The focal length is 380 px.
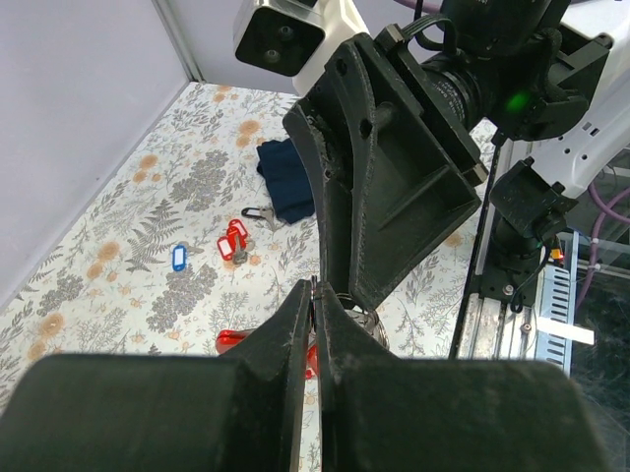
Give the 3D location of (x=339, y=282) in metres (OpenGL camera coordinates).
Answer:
(0.010, -0.019, -0.173)

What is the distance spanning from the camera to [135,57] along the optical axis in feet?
2.618

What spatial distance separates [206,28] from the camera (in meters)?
0.838

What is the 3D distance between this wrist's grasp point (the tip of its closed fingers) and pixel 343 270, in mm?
30

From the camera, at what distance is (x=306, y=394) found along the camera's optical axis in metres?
0.498

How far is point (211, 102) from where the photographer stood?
2.841 ft

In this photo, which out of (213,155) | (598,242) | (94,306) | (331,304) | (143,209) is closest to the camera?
(331,304)

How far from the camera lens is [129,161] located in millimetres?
801

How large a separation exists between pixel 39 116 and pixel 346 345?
0.782m

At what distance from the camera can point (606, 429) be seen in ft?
1.405

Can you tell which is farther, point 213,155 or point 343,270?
point 213,155

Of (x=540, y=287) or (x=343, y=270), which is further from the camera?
(x=540, y=287)

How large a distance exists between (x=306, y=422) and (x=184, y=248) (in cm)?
35.0

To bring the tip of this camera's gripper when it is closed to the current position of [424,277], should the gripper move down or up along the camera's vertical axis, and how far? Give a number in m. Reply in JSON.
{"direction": "down", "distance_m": 0.035}

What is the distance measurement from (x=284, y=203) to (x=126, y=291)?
299 mm

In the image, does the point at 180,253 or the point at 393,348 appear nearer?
the point at 393,348

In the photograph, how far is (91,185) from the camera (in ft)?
2.526

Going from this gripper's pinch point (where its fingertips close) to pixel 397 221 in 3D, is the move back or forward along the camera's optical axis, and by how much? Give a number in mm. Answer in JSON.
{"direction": "forward", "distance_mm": 25}

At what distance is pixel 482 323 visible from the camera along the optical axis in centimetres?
51.3

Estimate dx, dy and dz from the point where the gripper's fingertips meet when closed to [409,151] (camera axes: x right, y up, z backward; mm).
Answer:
(47, 60, -29)

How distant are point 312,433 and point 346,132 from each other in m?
0.406

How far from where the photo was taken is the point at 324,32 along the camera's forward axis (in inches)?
8.09

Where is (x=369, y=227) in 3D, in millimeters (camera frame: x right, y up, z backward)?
(23, 6, -167)

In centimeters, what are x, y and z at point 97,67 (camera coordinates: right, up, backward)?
(-42.2, 33.4, -72.7)

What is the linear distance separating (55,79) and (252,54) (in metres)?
0.636

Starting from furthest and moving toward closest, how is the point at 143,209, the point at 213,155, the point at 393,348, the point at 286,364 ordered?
the point at 213,155
the point at 143,209
the point at 393,348
the point at 286,364

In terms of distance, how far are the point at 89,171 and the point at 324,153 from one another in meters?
0.734
